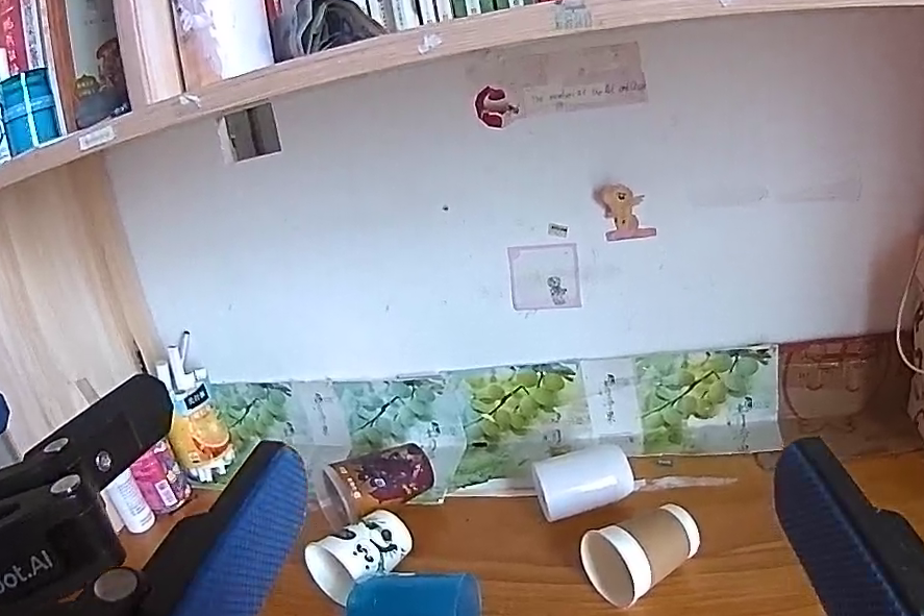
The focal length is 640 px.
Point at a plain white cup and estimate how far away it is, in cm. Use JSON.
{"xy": [583, 482], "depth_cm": 58.7}
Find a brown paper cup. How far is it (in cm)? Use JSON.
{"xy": [639, 555], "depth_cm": 46.3}
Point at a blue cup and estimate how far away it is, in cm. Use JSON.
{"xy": [415, 612], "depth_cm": 44.5}
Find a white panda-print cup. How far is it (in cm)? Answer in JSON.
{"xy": [357, 555], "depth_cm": 50.9}
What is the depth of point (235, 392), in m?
0.784
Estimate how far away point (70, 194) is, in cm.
62.8
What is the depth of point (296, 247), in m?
0.697
